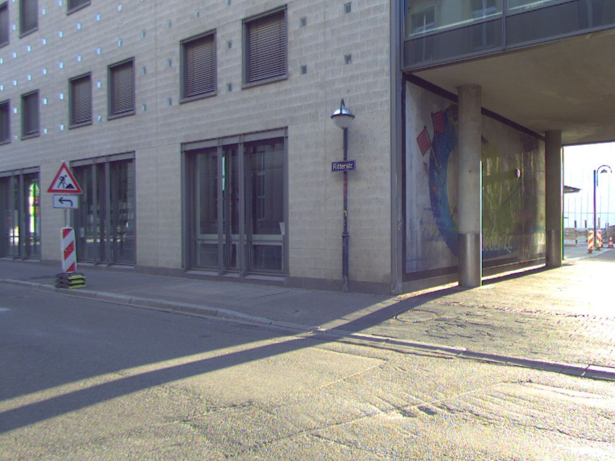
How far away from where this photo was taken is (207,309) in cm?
962

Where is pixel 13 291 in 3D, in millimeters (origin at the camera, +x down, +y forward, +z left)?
(1362, 13044, 6775)

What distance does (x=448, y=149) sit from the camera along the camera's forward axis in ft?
37.9

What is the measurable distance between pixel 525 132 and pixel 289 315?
420 inches

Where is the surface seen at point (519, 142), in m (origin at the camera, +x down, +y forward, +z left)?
(-2.51, 15.21, -6.33)

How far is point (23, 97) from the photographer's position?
2059 cm

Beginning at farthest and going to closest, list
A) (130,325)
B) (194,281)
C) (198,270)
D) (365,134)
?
(198,270), (194,281), (365,134), (130,325)

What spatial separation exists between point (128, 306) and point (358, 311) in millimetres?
4593

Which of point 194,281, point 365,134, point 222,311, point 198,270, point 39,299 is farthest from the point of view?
point 198,270

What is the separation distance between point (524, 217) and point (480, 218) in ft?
11.5

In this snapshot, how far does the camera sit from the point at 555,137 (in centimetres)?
1610

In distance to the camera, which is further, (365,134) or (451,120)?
(451,120)

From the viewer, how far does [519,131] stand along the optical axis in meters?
15.2

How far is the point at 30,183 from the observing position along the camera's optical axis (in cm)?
2091

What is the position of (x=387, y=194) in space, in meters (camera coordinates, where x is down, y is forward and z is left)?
(-0.67, 10.09, -1.56)

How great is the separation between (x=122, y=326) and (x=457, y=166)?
25.3ft

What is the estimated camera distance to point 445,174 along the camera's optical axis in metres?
11.5

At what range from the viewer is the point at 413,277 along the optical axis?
1039cm

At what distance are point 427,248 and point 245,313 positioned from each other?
4095 mm

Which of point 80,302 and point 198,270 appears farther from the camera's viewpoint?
point 198,270

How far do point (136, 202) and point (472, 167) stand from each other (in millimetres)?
9620

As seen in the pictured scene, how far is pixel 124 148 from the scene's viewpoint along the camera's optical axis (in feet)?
52.7

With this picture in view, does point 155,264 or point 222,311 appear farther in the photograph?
point 155,264
